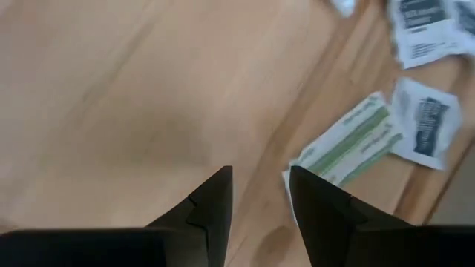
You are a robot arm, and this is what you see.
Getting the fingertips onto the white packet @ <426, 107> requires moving 0.11 metres to the right, 0.02 metres up and 0.06 metres forward.
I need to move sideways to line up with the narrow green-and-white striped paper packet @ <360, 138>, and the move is 0.06 metres to the right.
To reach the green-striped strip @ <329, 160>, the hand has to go right.
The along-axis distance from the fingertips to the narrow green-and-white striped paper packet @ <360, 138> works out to 0.04 metres.
